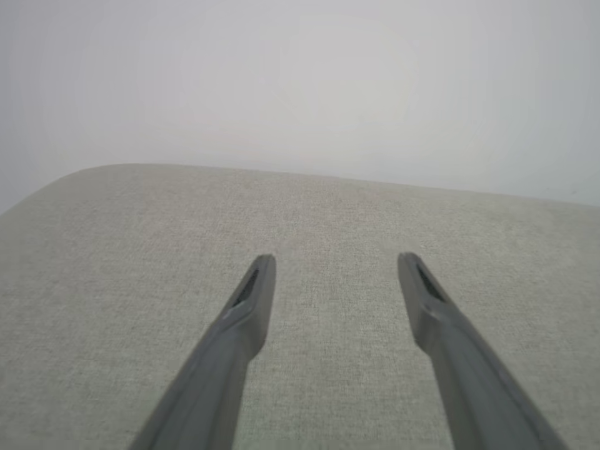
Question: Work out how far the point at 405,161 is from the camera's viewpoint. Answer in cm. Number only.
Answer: 58

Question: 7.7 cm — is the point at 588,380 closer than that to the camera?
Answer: No.

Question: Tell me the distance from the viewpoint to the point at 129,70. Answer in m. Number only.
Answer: 0.51

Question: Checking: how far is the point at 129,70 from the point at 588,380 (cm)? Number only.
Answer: 67

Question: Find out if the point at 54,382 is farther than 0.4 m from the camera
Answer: No.

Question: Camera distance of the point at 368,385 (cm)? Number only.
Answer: 19

